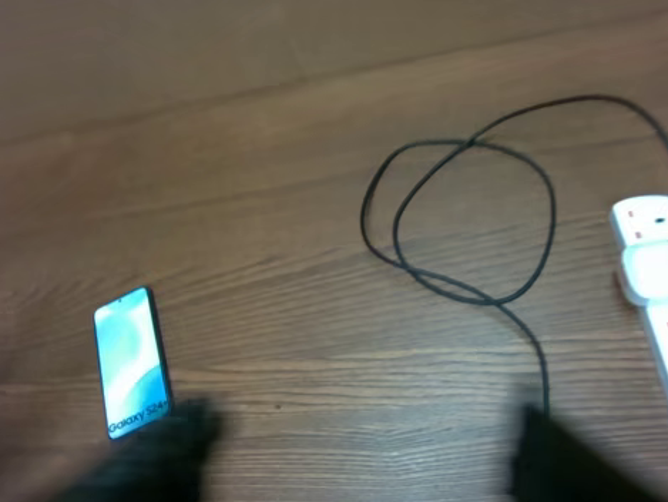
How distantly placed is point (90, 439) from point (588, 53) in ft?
2.324

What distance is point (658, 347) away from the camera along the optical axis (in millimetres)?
364

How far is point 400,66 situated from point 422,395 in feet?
1.344

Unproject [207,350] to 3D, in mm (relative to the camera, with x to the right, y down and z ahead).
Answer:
(-137, 107, 513)

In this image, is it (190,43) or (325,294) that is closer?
(325,294)

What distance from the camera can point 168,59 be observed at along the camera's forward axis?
605 millimetres

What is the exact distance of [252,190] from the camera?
0.583m

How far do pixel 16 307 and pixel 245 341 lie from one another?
334mm

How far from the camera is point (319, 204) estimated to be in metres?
0.545

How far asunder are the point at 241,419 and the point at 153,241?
257 mm

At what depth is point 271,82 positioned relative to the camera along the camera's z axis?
2.089ft

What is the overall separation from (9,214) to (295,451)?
0.553 meters

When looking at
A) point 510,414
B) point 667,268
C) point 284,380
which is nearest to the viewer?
point 667,268

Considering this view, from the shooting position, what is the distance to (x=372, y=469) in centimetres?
41.6

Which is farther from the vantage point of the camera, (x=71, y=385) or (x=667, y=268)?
(x=71, y=385)

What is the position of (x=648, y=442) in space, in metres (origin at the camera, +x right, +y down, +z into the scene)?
(0.258, 0.157, 0.359)

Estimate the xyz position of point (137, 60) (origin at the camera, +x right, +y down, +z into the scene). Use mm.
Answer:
(-251, -244, 609)

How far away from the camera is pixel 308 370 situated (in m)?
0.470

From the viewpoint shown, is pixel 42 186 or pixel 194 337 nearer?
pixel 194 337

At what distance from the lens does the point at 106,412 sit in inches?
20.45

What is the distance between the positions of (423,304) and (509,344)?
9.0cm

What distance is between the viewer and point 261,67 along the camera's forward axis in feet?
2.016

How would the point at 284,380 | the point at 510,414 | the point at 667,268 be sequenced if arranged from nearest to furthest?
1. the point at 667,268
2. the point at 510,414
3. the point at 284,380
